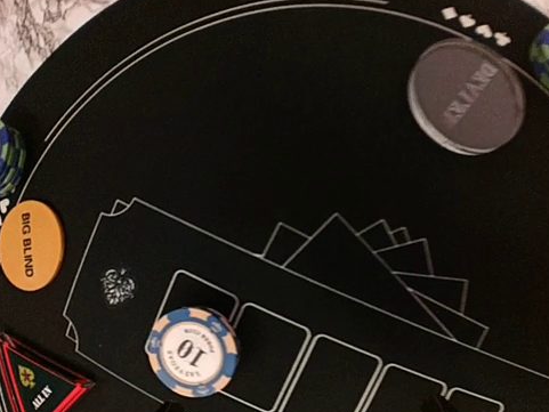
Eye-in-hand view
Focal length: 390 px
| the all-in triangle seen at (41, 380) depth | 174 mm |
| estimated depth of the dealer button seen at (466, 96) | 171 mm |
| the orange big blind disc seen at (30, 247)–the round black mat seen at (288, 78) distance | 163 mm |
| range to the round black mat seen at (288, 78) | 187 mm |
| depth of the surface at (179, 282) | 179 mm |
| real distance the all-in triangle seen at (41, 380) to the dealer button seen at (466, 96) | 264 mm |
| measured depth of the orange big blind disc seen at (30, 247) | 186 mm |
